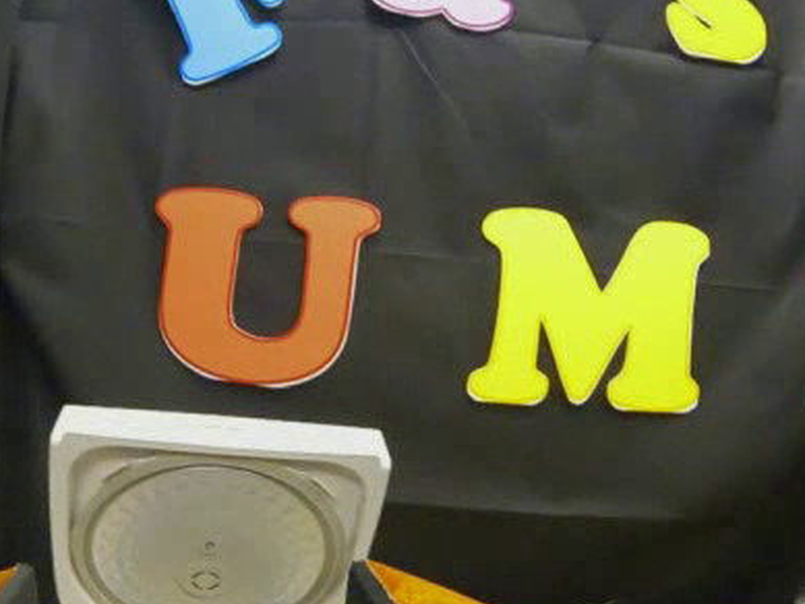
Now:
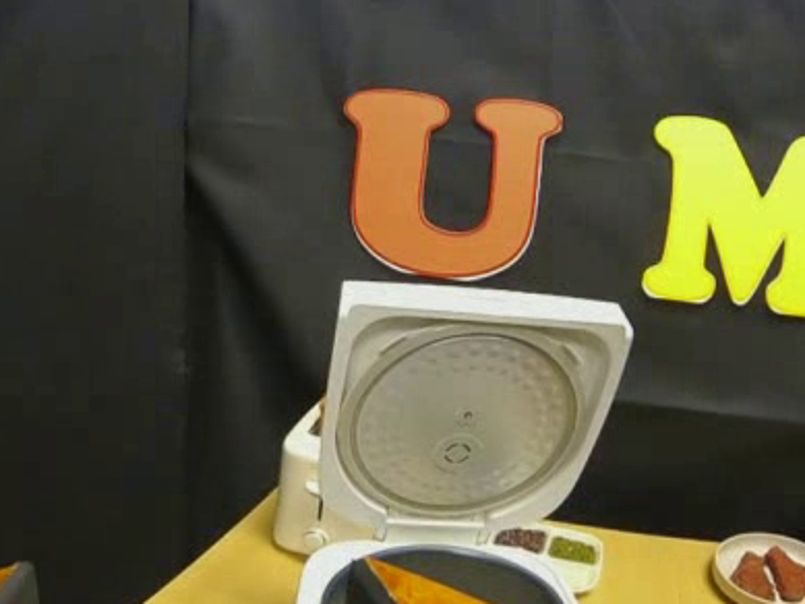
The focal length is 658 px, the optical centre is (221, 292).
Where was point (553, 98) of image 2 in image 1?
[373, 194]
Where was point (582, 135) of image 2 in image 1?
[403, 233]
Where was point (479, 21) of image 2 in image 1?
[301, 112]
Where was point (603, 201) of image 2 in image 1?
[424, 302]
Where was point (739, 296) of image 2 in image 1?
[576, 395]
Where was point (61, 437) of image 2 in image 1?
out of view
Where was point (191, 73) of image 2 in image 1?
[8, 163]
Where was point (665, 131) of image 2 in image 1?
[494, 225]
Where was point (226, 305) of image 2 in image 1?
[34, 403]
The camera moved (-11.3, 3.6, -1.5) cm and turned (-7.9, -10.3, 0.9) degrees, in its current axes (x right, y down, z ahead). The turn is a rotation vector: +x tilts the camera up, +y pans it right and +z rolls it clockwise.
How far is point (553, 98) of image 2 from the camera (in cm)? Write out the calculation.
Match in image 1: (373, 194)
Lens distortion: too large to triangulate
Depth ~ 80.5 cm
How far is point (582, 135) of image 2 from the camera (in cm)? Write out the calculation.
Match in image 1: (403, 233)
Lens distortion: too large to triangulate
Depth ~ 79.6 cm
